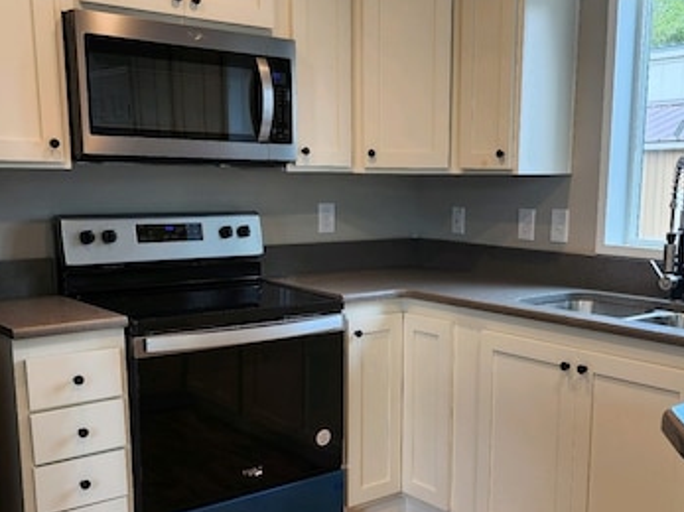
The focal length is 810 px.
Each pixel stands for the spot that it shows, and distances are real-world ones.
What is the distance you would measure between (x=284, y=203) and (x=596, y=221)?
124 centimetres

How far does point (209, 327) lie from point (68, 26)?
97 cm

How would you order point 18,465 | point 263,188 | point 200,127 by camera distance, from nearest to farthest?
point 18,465 < point 200,127 < point 263,188

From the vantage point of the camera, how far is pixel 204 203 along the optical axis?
3174 mm

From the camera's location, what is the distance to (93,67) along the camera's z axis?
8.36 ft

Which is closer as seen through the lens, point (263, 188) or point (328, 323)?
point (328, 323)

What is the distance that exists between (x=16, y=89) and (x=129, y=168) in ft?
1.85

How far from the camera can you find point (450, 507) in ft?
9.40

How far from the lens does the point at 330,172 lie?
3.23m

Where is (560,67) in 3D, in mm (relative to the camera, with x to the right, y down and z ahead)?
(812, -691, 3039)

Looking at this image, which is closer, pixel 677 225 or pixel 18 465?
pixel 18 465

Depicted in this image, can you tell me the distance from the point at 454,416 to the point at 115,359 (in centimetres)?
117

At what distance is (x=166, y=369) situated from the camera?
7.93ft

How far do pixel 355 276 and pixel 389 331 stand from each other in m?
0.44

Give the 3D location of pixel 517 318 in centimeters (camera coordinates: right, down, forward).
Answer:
(56, 20, 256)

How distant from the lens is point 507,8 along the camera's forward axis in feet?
9.72

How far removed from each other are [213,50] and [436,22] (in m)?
0.91

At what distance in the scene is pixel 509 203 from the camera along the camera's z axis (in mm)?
3374

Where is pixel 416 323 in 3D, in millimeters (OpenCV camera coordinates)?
(275, 249, 2940)

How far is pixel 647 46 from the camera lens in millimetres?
2954

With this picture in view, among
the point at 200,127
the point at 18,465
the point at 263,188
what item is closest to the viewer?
the point at 18,465

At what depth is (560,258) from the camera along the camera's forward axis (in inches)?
124
